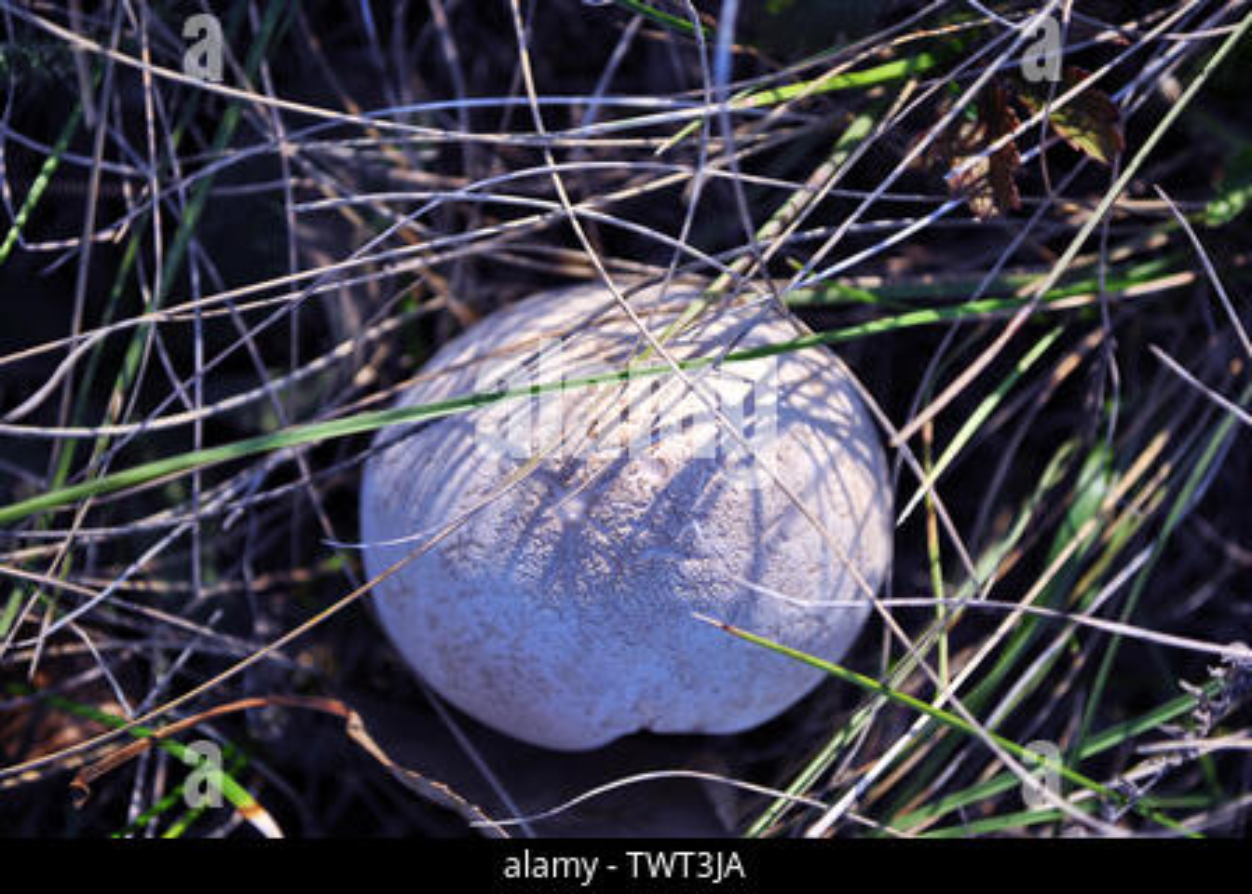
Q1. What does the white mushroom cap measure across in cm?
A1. ~8.9 cm

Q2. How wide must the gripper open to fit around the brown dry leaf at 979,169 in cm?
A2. ~1.5 cm

